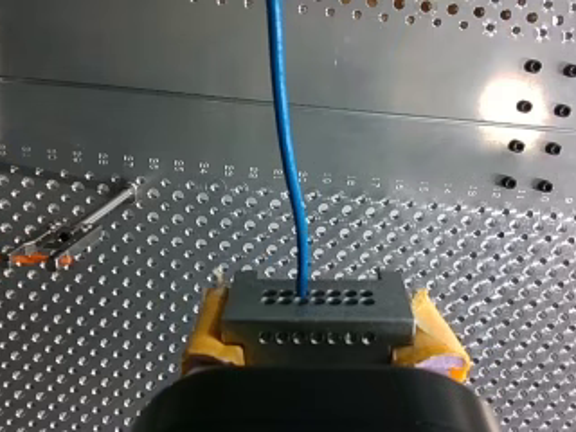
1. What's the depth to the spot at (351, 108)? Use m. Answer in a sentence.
The depth of the spot at (351, 108) is 0.425 metres.
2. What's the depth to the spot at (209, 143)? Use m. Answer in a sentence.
The depth of the spot at (209, 143) is 0.436 metres.
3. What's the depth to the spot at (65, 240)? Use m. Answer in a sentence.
The depth of the spot at (65, 240) is 0.325 metres.
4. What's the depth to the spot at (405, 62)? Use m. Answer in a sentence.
The depth of the spot at (405, 62) is 0.414 metres.
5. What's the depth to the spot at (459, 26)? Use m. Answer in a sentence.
The depth of the spot at (459, 26) is 0.406 metres.
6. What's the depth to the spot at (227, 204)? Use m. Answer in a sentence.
The depth of the spot at (227, 204) is 0.449 metres.
